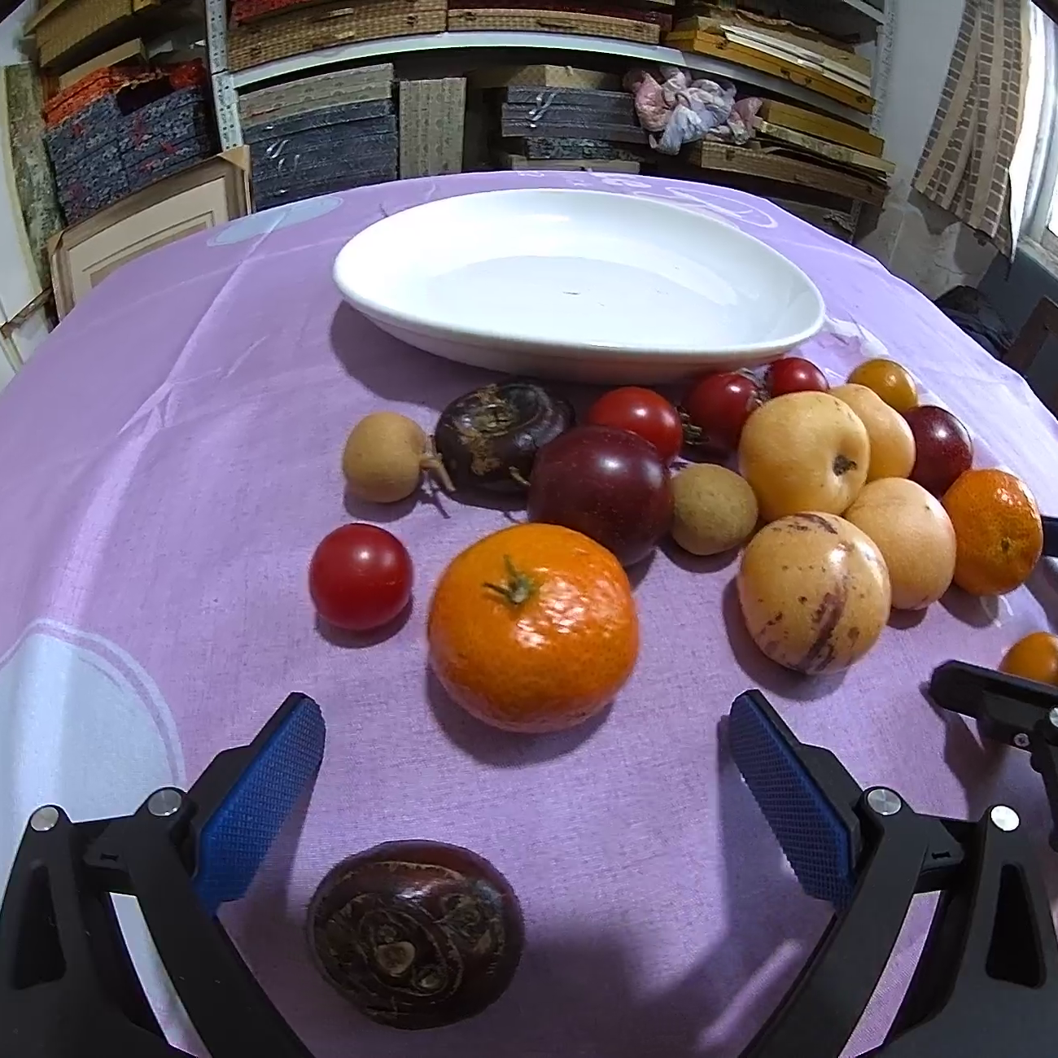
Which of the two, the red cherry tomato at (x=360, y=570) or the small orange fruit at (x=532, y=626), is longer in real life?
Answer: the small orange fruit
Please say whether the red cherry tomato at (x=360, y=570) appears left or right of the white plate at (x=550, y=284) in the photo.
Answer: left
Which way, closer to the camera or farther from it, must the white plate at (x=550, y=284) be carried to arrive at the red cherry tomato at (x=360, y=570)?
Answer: closer
